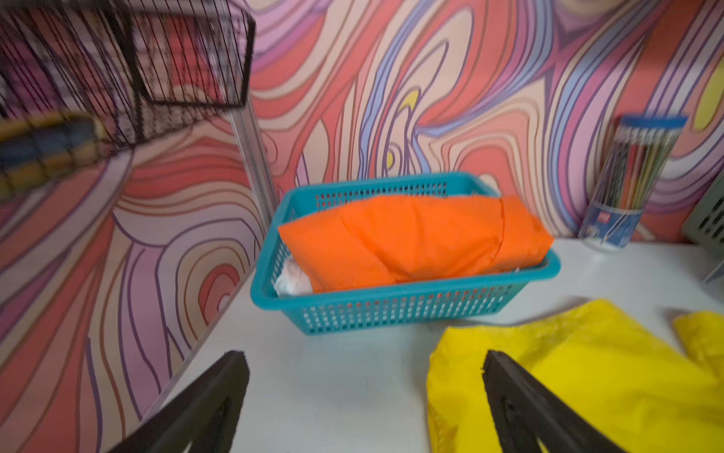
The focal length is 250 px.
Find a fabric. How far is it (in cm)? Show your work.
Position in the image: (396, 238)
Opposite edges: (290, 250), (540, 223)
Apparent size = sqrt((540 - 290)**2 + (250 - 223)**2) = 251 px
Real size ~ 30.1 cm
Depth = focal length * real size / apparent size = 250 * 30.1 / 251 = 30.0 cm
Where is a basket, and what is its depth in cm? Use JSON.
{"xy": [468, 296], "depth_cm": 30.9}
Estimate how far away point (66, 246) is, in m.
0.245
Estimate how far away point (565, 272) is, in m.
0.412
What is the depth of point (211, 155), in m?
0.427
